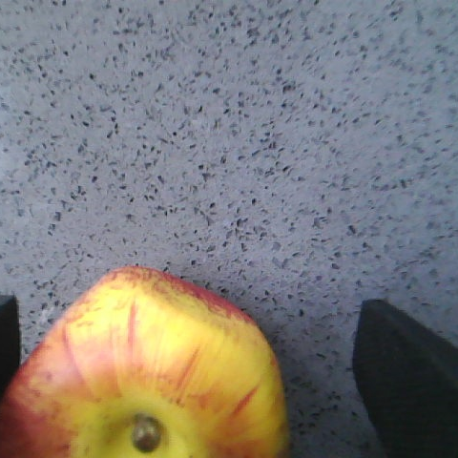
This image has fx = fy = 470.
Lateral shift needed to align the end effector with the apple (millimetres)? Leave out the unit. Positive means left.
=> +8
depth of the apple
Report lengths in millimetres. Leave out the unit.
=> 95
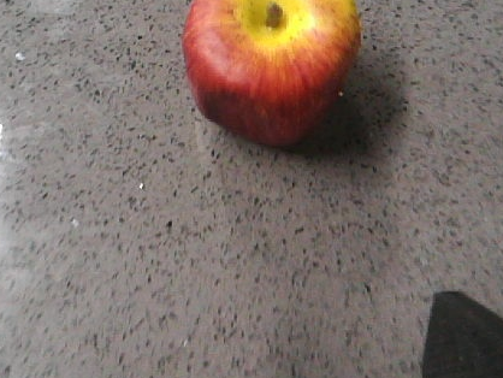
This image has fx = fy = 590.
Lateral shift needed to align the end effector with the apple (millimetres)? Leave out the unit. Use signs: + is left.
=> -21
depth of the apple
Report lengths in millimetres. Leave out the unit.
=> 217
